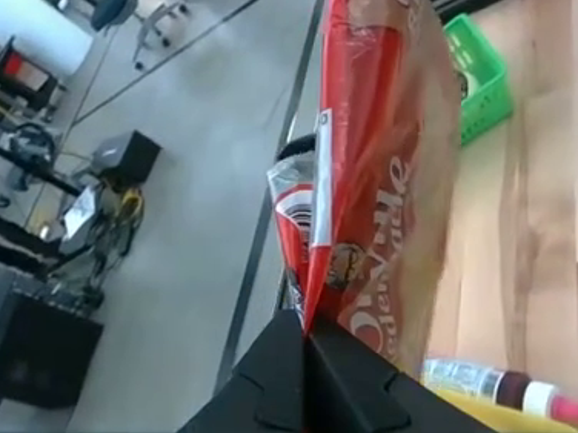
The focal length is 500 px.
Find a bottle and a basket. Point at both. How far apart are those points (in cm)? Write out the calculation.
Bottle: at (509, 389), depth ≈ 33.5 cm
Basket: at (486, 105), depth ≈ 45.8 cm
Offset across the image ≈ 23.0 cm
Depth offset = 45.8 - 33.5 = 12.3 cm
Straight-line distance = √(offset across the image² + depth offset²) = √(23.0² + 12.3²) = 26.1 cm
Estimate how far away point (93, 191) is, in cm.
334.0
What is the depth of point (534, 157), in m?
0.434
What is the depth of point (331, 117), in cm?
10.4
